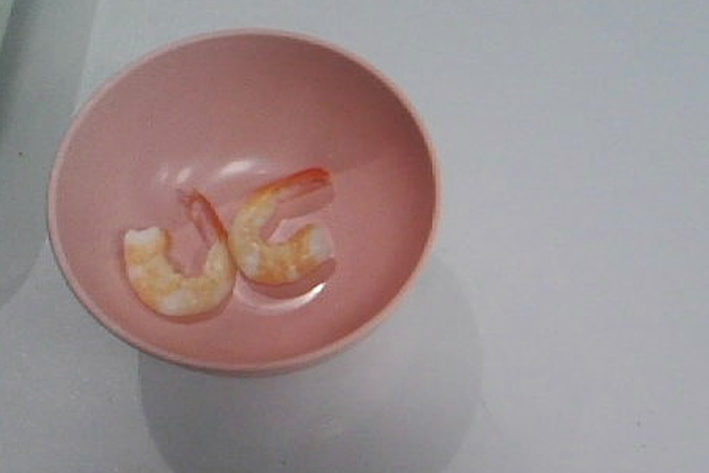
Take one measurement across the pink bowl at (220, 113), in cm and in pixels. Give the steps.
Physical size ~ 13.2 cm
Edge pixels: (49, 201), (437, 201)
Apparent size = 437 - 49 = 388 px
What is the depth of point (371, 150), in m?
0.308
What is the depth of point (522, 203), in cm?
34.3
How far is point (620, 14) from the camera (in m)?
0.381
